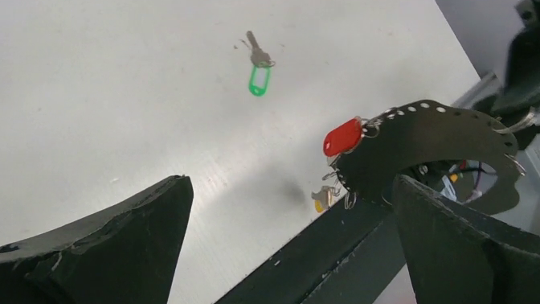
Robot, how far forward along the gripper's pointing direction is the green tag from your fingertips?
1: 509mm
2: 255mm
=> 2
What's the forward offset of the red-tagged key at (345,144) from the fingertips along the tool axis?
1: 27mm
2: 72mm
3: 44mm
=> 2
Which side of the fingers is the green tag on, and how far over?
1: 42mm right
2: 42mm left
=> 2
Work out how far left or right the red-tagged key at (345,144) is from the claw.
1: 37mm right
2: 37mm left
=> 1
